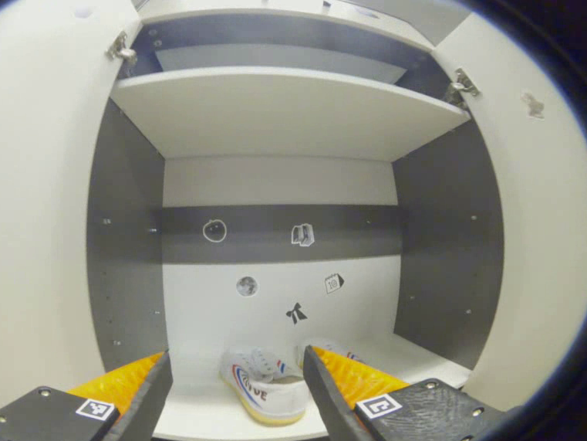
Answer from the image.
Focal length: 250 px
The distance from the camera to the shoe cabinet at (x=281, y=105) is 11.8 in.
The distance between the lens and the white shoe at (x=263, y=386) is 9.2 in.
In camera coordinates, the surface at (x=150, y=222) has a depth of 14.4 in.
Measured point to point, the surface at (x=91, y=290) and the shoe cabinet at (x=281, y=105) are 13.4 in apart.
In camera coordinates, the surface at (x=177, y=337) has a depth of 16.2 in.
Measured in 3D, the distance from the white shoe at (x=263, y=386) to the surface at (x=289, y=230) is 12.9 in.
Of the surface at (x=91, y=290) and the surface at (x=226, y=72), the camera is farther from the surface at (x=226, y=72).
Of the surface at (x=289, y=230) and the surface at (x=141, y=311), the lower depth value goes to the surface at (x=141, y=311).
